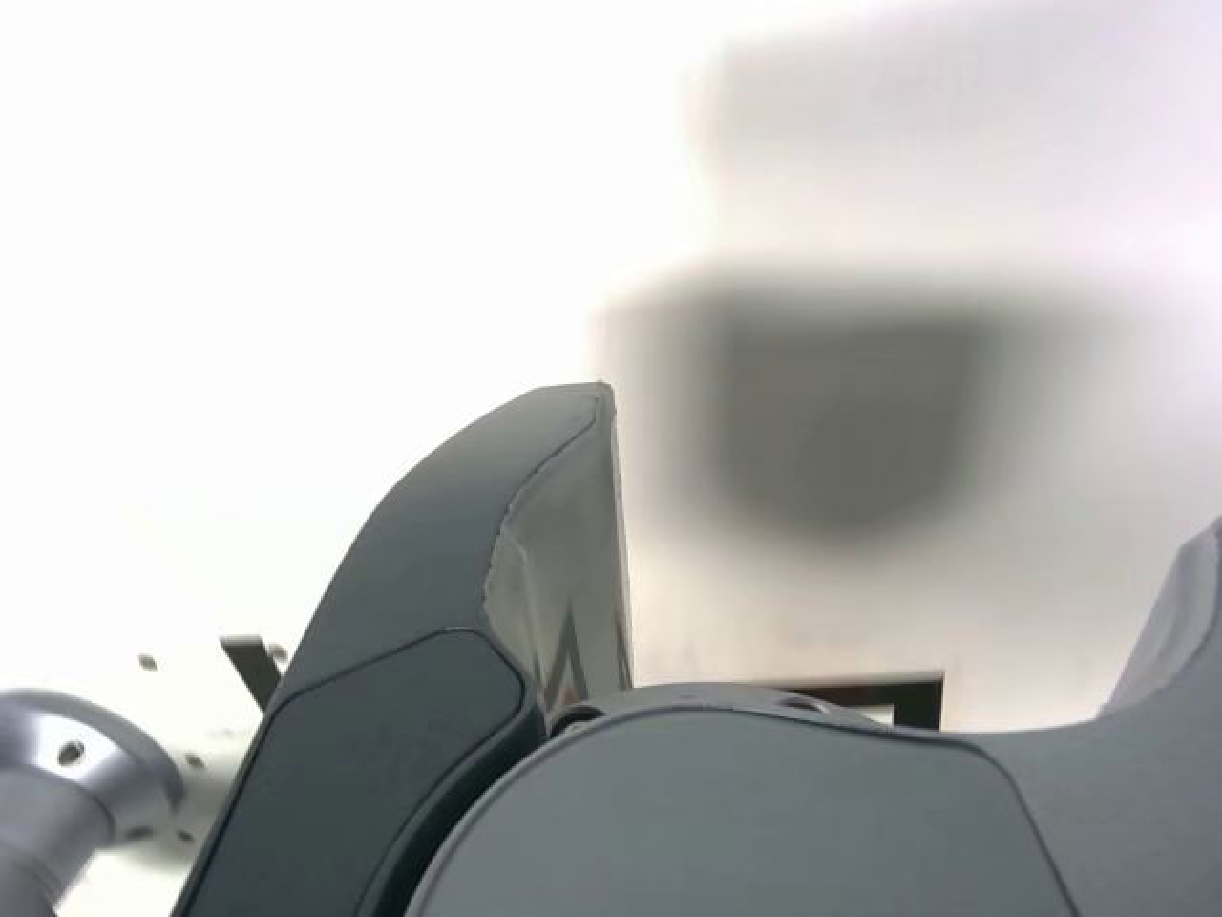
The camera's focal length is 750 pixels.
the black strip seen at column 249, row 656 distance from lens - 315 millimeters
